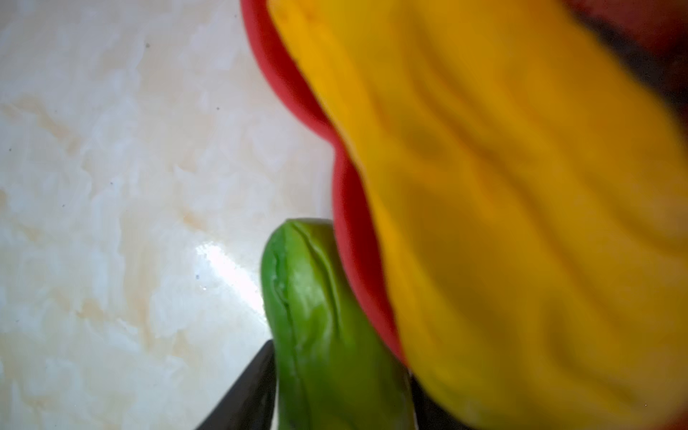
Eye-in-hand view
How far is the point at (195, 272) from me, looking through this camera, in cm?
The camera is 12 cm from the point at (195, 272).
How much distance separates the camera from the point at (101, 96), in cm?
Close to 13 cm.
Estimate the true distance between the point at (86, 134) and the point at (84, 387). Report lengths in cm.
Best guess: 13 cm.
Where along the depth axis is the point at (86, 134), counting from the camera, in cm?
Estimated at 13 cm.
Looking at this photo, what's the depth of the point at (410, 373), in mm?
Around 66 mm.
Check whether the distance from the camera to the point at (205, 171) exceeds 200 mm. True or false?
false
